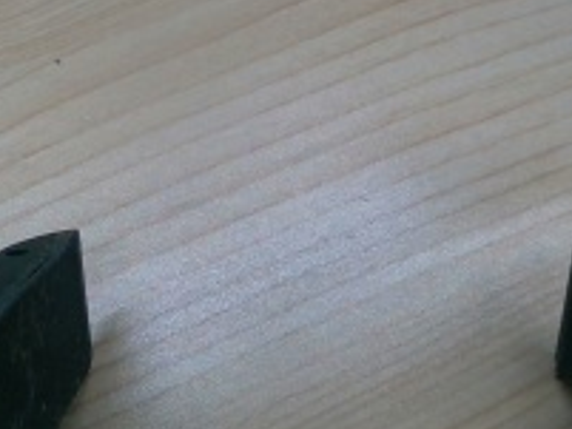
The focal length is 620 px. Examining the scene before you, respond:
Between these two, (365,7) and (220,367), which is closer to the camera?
(220,367)

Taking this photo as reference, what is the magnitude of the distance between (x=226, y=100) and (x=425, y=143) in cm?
4.2

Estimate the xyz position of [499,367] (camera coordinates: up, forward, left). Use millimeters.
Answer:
(-25, 102, -35)

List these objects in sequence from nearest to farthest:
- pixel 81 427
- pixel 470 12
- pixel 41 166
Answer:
pixel 81 427
pixel 41 166
pixel 470 12

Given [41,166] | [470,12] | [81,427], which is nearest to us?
[81,427]

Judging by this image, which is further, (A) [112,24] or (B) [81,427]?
(A) [112,24]

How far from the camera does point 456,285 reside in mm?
110

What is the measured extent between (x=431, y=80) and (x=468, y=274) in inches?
1.78

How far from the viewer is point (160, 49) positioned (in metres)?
0.136

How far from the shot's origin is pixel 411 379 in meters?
0.101

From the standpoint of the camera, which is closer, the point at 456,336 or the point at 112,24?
the point at 456,336

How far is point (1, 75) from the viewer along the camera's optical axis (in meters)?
0.131

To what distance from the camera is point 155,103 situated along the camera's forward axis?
128 mm

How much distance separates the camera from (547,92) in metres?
0.133

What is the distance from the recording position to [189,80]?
13.1 centimetres

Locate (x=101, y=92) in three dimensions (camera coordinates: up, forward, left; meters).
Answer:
(0.026, 0.129, 0.039)

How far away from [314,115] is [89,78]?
0.159ft

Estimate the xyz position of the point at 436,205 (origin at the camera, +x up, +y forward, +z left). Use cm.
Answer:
(0.2, 11.8, -2.8)

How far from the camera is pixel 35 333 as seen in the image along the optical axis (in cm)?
7.0

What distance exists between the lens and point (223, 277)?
10.9 cm

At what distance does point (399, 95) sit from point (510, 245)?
39 millimetres

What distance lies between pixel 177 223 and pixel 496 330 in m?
0.059
